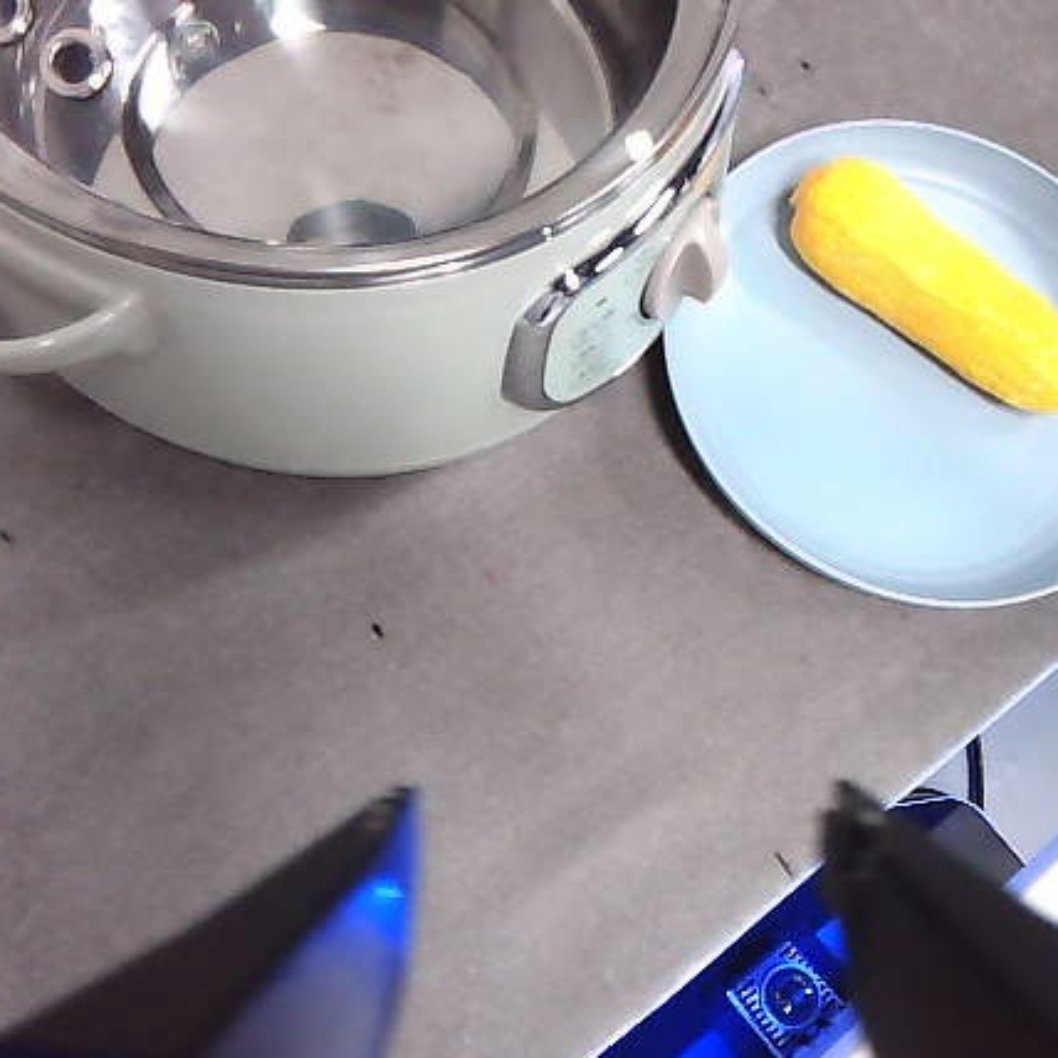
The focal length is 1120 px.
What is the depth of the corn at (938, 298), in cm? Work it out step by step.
Real size ~ 4.2 cm
Edge pixels: (907, 337), (980, 247)
Size in the image = sqrt((980 - 907)**2 + (337 - 247)**2) = 116 px
Distance = focal length * real size / size in the image = 1120 * 4.2 / 116 = 40.6 cm
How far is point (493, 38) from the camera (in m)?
0.41
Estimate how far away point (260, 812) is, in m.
0.36
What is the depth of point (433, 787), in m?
0.37
